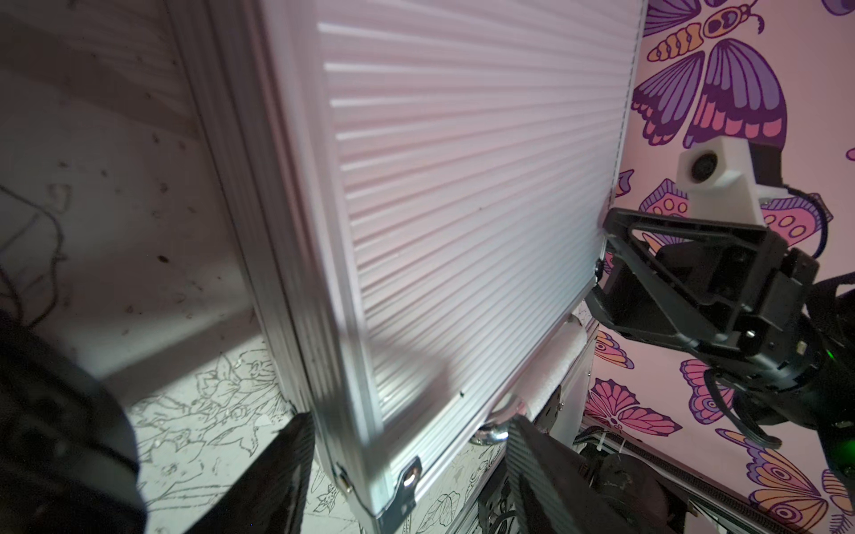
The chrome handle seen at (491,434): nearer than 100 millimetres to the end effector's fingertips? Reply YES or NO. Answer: YES
